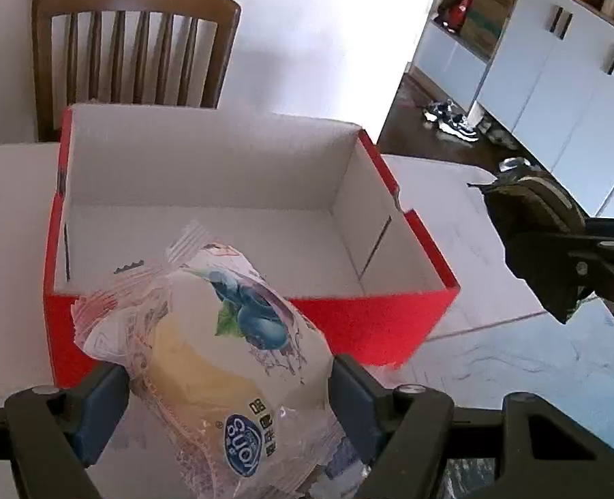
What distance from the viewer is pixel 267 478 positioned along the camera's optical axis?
12.8 cm

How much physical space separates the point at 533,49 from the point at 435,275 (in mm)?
2370

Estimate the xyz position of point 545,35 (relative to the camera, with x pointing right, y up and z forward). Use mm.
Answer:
(1209, 1025, 2158)

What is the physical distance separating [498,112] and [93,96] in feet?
7.092

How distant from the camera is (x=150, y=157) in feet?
1.440

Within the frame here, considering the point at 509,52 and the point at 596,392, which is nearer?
the point at 596,392

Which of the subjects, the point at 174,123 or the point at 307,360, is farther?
the point at 174,123

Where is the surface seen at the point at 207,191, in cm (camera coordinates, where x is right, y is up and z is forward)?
(-9.6, 5.7, 48.5)

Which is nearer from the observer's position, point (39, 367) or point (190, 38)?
point (39, 367)

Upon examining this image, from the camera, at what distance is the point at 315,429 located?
0.137 metres

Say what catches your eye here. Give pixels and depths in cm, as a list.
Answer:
- wooden chair (135, 51): 105.4 cm
- red box (364, 326): 34.9 cm

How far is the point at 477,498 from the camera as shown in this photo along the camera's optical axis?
0.207 ft

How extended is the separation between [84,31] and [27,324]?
86.0 cm

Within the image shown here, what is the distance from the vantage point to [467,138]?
8.709 ft

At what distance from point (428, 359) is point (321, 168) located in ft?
0.696

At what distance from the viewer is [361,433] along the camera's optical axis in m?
0.114

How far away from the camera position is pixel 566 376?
1.586 feet

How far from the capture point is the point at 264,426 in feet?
0.419
